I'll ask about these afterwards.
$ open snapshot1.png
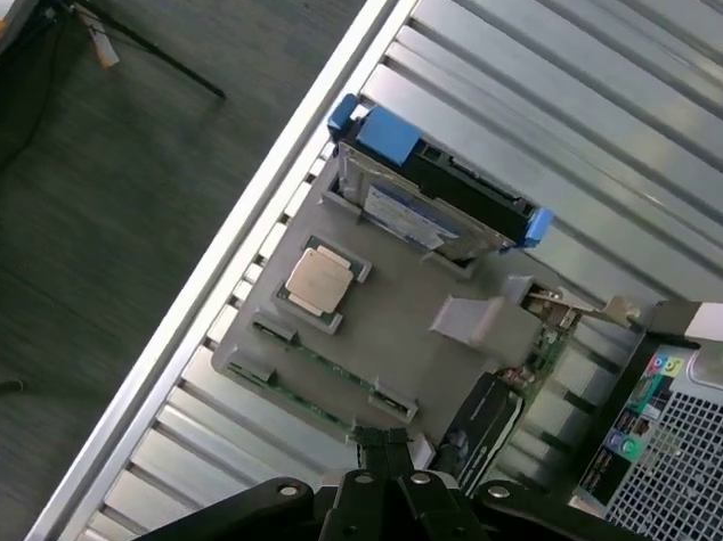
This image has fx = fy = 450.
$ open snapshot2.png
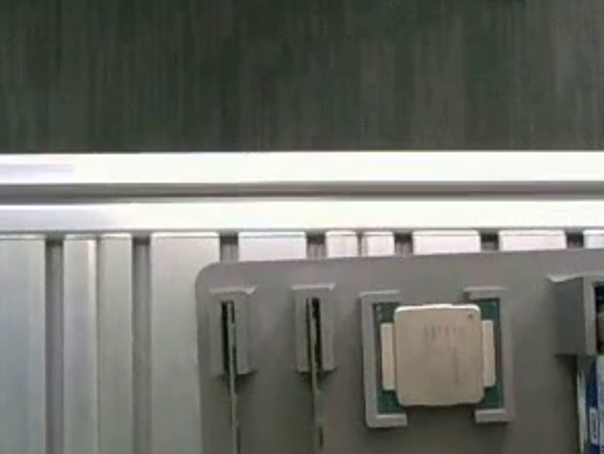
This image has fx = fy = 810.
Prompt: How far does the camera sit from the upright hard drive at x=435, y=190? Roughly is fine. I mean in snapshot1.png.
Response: about 22 centimeters

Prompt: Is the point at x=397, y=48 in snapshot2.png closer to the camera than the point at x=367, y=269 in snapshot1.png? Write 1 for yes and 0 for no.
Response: 0

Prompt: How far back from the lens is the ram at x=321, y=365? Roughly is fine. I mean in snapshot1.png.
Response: about 36 centimeters

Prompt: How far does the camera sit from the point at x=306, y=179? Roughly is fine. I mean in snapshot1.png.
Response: about 38 centimeters

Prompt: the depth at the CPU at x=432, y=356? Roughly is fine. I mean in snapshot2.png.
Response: about 34 centimeters

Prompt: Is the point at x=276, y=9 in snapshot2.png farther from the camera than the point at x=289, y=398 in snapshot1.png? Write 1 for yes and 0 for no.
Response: 1

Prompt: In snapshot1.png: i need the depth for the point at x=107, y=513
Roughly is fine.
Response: about 36 centimeters

